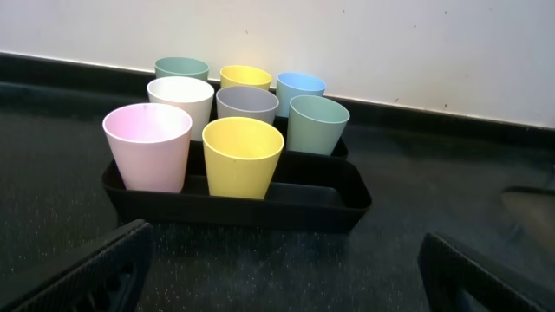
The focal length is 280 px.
- To get the white cup located at x=186, y=92 out of the picture by the shortest sideways route, do I slide it right or left?
- Left.
- Which way should I push the yellow cup located at x=244, y=141 to get it farther from the pink cup located at x=147, y=126: left or right, from the camera's view?
- Right.
- Looking at a transparency of this image from the side where it reads correctly, is the white cup located at x=186, y=92 to the right or left?
- Left.
- Would cropping away the right half of this picture keep the pink cup located at x=147, y=126 in view?
- Yes.
